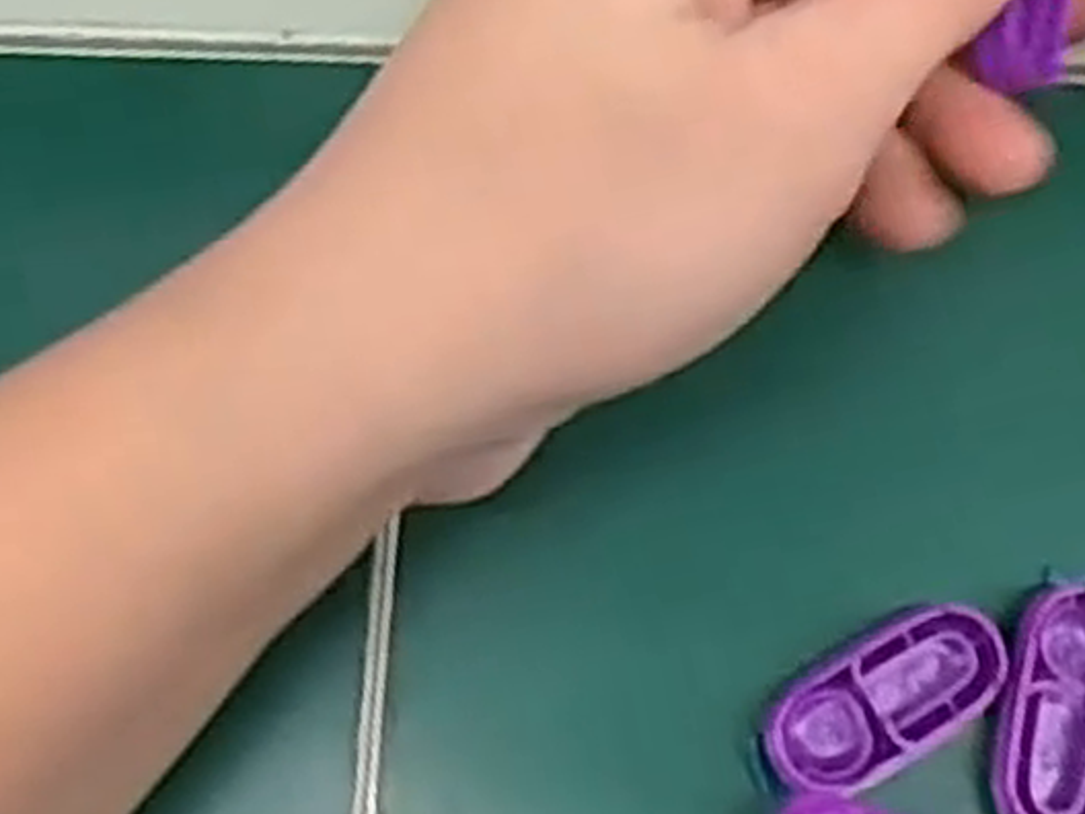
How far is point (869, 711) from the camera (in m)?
0.213
